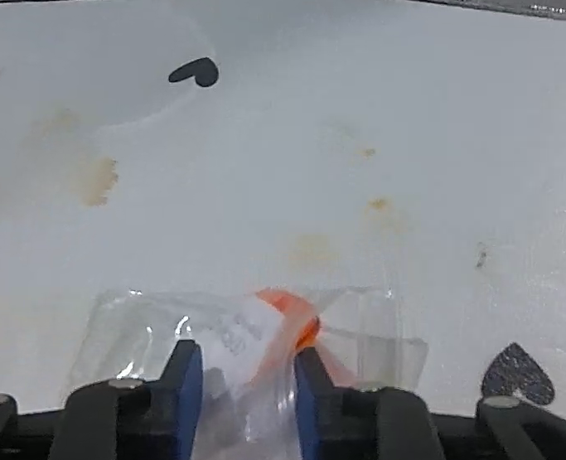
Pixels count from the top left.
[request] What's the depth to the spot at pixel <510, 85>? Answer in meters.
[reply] The camera is 0.306m from the spot at pixel <510, 85>.
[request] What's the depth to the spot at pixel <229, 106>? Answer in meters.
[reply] The camera is 0.305m from the spot at pixel <229, 106>.
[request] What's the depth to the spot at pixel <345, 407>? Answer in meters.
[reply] The camera is 0.106m from the spot at pixel <345, 407>.
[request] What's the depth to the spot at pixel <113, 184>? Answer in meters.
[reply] The camera is 0.273m from the spot at pixel <113, 184>.
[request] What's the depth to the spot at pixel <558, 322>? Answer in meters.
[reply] The camera is 0.215m from the spot at pixel <558, 322>.
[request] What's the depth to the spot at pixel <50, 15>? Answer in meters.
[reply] The camera is 0.384m from the spot at pixel <50, 15>.
